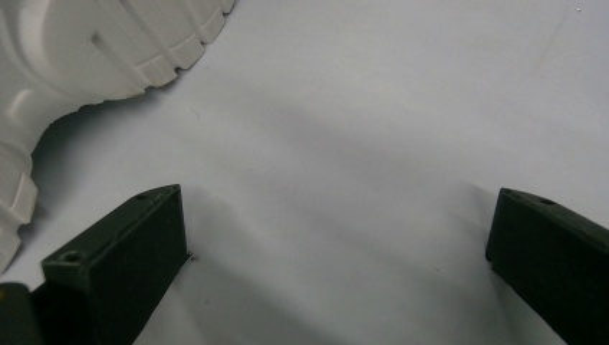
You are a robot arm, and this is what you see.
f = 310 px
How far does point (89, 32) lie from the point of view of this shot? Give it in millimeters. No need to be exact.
108
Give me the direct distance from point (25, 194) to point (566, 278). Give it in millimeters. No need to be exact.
156
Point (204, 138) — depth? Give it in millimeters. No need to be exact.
131
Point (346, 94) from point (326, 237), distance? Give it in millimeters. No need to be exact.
61
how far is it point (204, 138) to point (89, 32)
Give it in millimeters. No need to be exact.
53
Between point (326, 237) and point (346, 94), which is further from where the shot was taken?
point (346, 94)
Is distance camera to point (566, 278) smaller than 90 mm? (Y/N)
Y.
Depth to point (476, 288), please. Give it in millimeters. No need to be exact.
99
